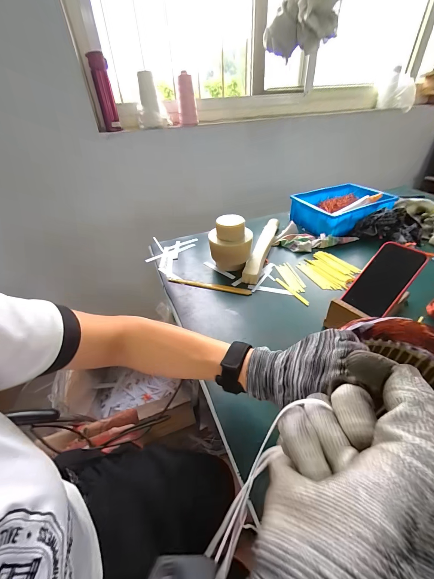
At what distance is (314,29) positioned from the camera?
0.794 meters

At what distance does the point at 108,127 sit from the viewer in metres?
0.868

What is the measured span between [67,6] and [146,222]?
1.279m

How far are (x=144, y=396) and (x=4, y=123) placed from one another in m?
1.553

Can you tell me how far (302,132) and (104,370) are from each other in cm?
150.7

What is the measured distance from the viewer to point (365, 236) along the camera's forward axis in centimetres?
73.7

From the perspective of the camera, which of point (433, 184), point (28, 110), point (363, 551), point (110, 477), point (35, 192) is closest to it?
point (363, 551)

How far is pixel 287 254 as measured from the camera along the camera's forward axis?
2.341ft

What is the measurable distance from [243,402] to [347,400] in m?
0.268

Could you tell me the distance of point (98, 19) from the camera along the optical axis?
690mm

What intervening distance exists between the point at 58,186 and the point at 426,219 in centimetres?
202.9

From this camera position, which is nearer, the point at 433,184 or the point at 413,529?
the point at 413,529

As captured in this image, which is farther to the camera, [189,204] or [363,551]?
[189,204]

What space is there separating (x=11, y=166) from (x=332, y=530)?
2122 millimetres

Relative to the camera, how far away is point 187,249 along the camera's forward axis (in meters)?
0.733

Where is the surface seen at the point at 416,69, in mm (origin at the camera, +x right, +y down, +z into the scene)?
(1067, -1171, 1297)

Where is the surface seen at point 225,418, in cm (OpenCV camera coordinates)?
(1.3, 19.6, 36.9)

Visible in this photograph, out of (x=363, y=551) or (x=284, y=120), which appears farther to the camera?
(x=284, y=120)

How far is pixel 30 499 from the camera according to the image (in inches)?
7.09

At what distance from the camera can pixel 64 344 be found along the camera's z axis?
26.5 centimetres

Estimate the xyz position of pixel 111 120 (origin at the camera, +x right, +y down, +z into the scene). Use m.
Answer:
(-0.379, -0.604, 0.871)

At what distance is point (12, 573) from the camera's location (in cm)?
15.8

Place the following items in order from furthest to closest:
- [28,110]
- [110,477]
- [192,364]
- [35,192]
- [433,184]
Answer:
1. [35,192]
2. [433,184]
3. [28,110]
4. [110,477]
5. [192,364]
